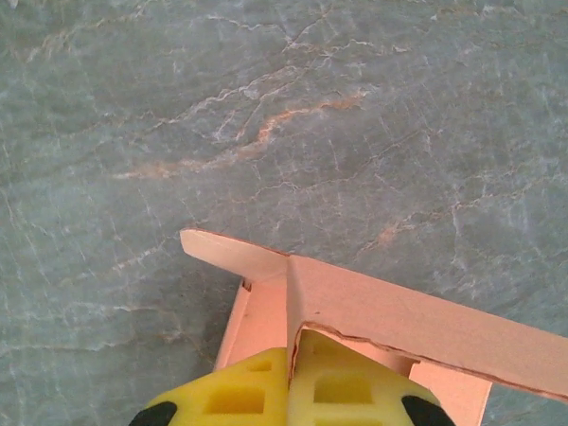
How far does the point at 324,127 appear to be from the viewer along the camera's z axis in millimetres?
262

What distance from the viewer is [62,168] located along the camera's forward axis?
21.7 centimetres

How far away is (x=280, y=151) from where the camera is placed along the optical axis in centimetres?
25.3

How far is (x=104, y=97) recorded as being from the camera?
22.5 centimetres

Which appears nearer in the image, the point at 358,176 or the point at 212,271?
the point at 212,271

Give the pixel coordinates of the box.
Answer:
[403, 322]

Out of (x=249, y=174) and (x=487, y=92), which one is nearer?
(x=249, y=174)

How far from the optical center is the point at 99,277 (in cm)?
21.9

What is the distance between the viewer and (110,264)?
8.69 inches

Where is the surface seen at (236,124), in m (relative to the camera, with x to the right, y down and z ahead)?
(-0.031, -0.058, 0.246)

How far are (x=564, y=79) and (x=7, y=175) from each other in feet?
1.415

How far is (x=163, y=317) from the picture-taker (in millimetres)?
227

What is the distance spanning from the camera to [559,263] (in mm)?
313

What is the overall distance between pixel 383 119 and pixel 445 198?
0.077 m

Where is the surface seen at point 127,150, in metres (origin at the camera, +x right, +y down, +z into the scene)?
(-0.096, -0.038, 0.227)

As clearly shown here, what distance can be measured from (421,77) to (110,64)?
22.1cm

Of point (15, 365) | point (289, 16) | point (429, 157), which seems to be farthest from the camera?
point (429, 157)

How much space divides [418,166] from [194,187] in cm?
16.6
